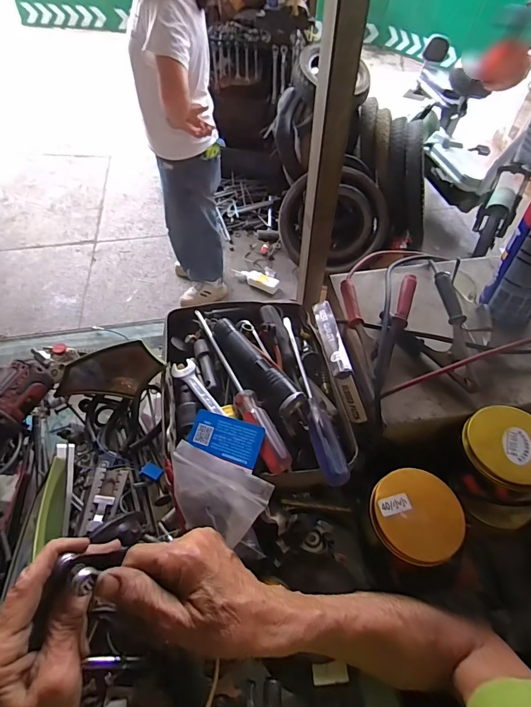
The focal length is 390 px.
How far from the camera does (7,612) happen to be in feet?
0.756

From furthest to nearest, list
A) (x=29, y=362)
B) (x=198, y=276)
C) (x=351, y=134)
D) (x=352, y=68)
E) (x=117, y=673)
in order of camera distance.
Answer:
(x=351, y=134)
(x=198, y=276)
(x=29, y=362)
(x=352, y=68)
(x=117, y=673)

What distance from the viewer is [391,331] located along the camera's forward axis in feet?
1.419

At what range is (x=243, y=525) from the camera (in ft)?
1.079

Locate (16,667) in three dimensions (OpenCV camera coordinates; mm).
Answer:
(-146, 184, 225)

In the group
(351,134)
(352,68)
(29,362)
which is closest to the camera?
(352,68)

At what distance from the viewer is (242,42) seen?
6.945ft

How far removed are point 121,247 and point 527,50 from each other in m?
2.503

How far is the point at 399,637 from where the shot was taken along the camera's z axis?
1.028 feet

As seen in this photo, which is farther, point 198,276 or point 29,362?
point 198,276

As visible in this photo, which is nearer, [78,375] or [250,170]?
[78,375]

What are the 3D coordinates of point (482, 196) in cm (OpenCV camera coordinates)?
(134.1, -96.9, 238.2)

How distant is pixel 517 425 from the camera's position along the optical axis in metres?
0.387

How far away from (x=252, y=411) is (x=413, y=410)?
17.5 cm

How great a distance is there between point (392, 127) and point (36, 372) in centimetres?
232.4

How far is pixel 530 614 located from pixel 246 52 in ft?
8.661

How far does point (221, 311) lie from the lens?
519mm

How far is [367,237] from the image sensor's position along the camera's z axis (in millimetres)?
2171

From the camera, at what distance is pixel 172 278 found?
2.147m

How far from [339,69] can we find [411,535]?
446 millimetres

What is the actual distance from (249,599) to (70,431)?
0.310 meters

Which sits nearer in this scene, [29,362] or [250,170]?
[29,362]

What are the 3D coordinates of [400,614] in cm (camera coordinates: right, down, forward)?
(11.2, 21.8, 32.1)
